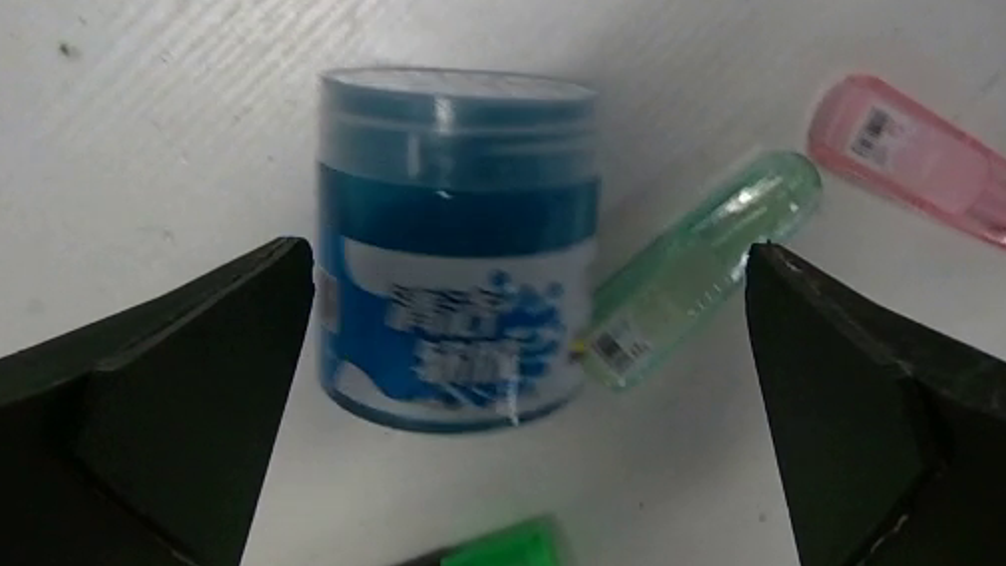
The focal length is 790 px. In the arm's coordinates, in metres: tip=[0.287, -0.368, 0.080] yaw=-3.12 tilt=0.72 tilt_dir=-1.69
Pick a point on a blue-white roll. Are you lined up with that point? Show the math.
Blue-white roll: at (453, 252)
Where the gripper would land, going straight down: (521, 250)
Error right in the picture ≈ -0.014 m
Error up in the picture ≈ 0.001 m
Picture right, in the arm's axes = (cos(yaw), sin(yaw)) = (cos(-3.12), sin(-3.12)) = (-1.000, -0.022)
Picture up, in the arm's axes = (-sin(yaw), cos(yaw)) = (0.022, -1.000)
Move = error right × picture right + error up × picture up = -0.014 × (-1.000, -0.022) + 0.001 × (0.022, -1.000) = (0.014, -0.001) m
Goal = tip + move = (0.287, -0.368) + (0.014, -0.001) = (0.301, -0.369) m
Distance to move = √(0.014² + (-0.001)²) = 0.014 m
Lined up (within 0.02 m)? 0.014 < 0.02, so yes
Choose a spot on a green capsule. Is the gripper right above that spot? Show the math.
Green capsule: at (710, 266)
Where the gripper would land, going straight down: (521, 250)
Error right in the picture ≈ 0.056 m
Error up in the picture ≈ -0.019 m
Picture right, in the arm's axes = (cos(yaw), sin(yaw)) = (cos(-3.12), sin(-3.12)) = (-1.000, -0.022)
Picture up, in the arm's axes = (-sin(yaw), cos(yaw)) = (0.022, -1.000)
Move = error right × picture right + error up × picture up = 0.056 × (-1.000, -0.022) + (-0.019) × (0.022, -1.000) = (-0.056, 0.018) m
Goal = tip + move = (0.287, -0.368) + (-0.056, 0.018) = (0.231, -0.350) m
Distance to move = √((-0.056)² + 0.018²) = 0.059 m
Lined up (within 0.02 m)? 0.059 ≥ 0.02, so no
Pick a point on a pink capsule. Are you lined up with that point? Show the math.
Pink capsule: at (937, 164)
Where the gripper would land, going straight down: (521, 250)
Error right in the picture ≈ 0.118 m
Error up in the picture ≈ 0.008 m
Picture right, in the arm's axes = (cos(yaw), sin(yaw)) = (cos(-3.12), sin(-3.12)) = (-1.000, -0.022)
Picture up, in the arm's axes = (-sin(yaw), cos(yaw)) = (0.022, -1.000)
Move = error right × picture right + error up × picture up = 0.118 × (-1.000, -0.022) + 0.008 × (0.022, -1.000) = (-0.118, -0.011) m
Goal = tip + move = (0.287, -0.368) + (-0.118, -0.011) = (0.169, -0.379) m
Distance to move = √((-0.118)² + (-0.011)²) = 0.119 m
Lined up (within 0.02 m)? 0.119 ≥ 0.02, so no
